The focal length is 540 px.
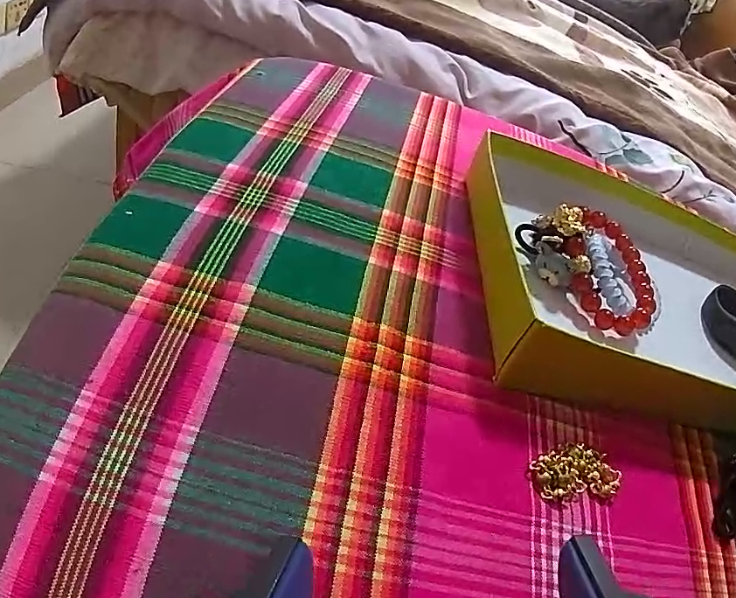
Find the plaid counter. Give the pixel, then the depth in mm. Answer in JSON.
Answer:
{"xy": [237, 337], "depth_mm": 177}

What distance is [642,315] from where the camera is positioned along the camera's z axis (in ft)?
0.737

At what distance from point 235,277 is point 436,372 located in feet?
0.269

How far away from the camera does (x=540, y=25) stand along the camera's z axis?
38.83 inches

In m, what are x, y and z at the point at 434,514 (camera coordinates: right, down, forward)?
(0.019, 0.063, 0.148)

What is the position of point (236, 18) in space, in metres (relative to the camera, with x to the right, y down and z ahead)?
(-0.166, -0.345, 0.578)

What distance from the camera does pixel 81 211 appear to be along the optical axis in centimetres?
94.3

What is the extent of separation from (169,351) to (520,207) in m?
0.205

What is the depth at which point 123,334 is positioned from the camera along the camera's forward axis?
0.165 m

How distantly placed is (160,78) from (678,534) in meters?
0.704

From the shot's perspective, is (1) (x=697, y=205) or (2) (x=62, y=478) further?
(1) (x=697, y=205)

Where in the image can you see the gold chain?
[573, 477]

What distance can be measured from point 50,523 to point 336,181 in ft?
0.641

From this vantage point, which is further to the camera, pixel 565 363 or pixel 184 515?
pixel 565 363

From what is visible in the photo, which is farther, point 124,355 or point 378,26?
point 378,26

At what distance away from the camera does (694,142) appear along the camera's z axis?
0.853 meters

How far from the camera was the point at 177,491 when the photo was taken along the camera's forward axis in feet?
0.438

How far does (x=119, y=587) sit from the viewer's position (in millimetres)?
110

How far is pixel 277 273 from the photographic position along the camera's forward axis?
0.203 metres
